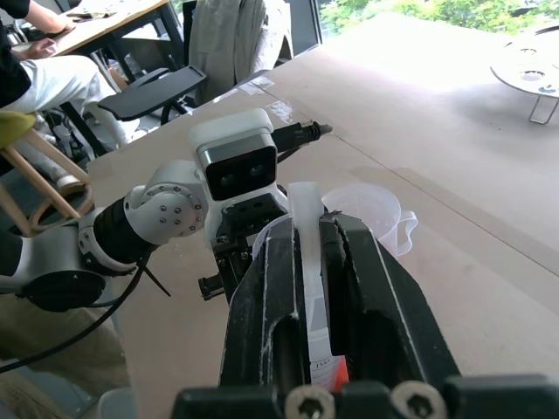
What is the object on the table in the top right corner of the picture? It is a round metal stand with thin legs.
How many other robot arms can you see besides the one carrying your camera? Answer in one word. One
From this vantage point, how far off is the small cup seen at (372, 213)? 341 mm
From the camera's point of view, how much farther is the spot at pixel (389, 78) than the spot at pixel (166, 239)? 335 mm
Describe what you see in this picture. Your dark gripper holds a pale, slender object over a large table, with a white robot arm and a translucent measuring cup nearby, a metal stand at the far right, and a seated person and chairs in the background.
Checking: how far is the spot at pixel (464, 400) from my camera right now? 50 mm
